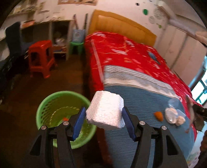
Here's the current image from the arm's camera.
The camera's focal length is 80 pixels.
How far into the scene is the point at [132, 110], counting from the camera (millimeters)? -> Depth: 267 millimeters.
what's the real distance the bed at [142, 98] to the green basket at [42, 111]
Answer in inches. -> Roughly 18.0 inches.
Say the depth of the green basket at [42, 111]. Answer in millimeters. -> I'd estimate 279 millimeters.
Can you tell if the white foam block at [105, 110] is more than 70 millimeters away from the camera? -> Yes.
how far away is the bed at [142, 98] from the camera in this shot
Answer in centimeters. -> Looks like 32.0 centimeters.
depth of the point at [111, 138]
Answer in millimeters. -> It's about 204 millimeters away.
